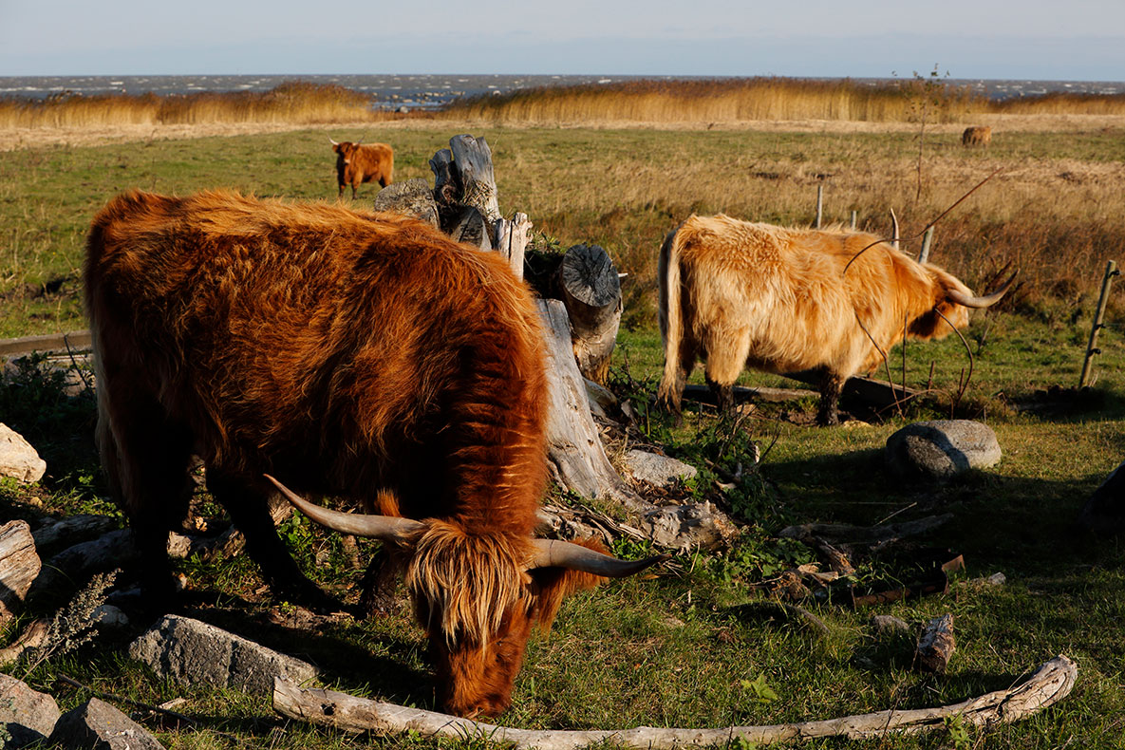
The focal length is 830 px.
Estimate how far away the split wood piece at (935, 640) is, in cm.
378.3
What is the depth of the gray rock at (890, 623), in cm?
417.6
